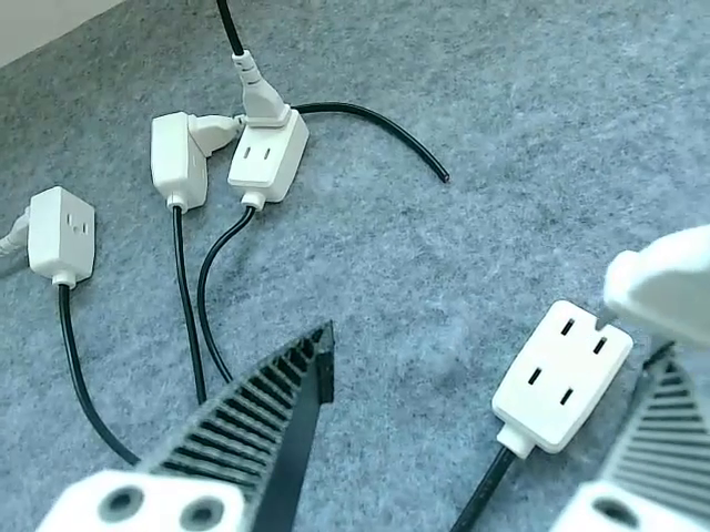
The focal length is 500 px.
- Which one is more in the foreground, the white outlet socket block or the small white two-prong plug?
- the small white two-prong plug
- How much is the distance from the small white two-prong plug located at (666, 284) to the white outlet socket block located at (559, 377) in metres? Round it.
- around 0.09 m
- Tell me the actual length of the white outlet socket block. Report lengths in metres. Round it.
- around 0.05 m
